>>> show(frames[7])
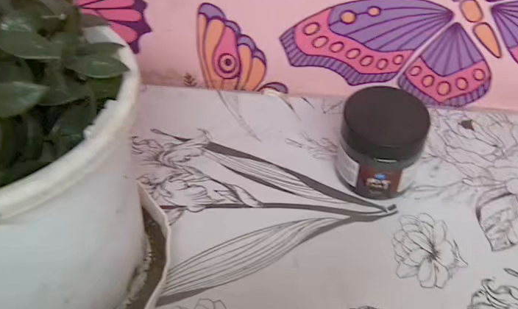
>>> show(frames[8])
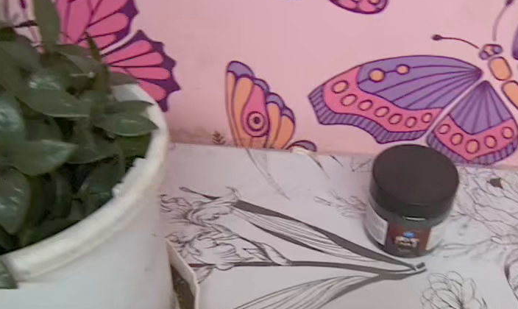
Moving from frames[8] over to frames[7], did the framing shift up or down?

down

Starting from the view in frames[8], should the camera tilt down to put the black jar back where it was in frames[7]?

yes

